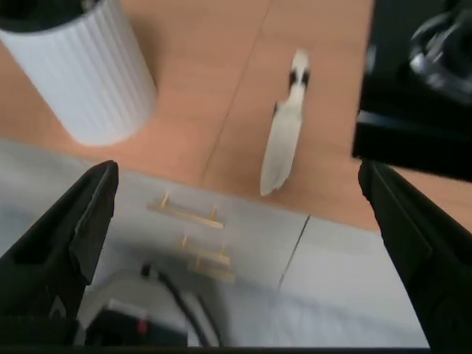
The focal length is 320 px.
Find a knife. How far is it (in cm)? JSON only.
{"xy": [285, 125], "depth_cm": 45.1}
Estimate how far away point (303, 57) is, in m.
0.51
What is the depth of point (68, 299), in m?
0.08
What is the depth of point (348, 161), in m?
0.43
